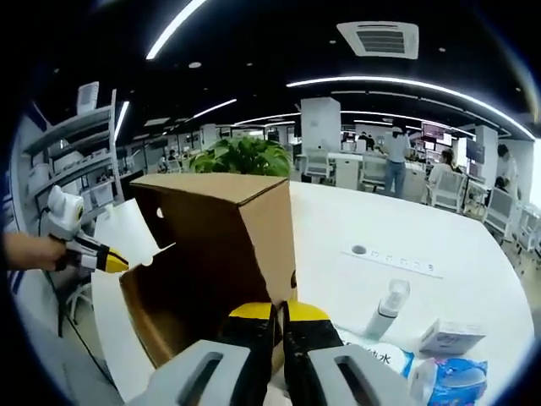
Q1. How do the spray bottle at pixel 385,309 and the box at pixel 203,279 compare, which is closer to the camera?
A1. The spray bottle.

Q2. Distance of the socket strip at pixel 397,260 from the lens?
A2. 37.1 cm.

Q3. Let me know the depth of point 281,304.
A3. 10.7 cm.

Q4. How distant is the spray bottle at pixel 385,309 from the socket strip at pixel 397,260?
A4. 26.3 cm.

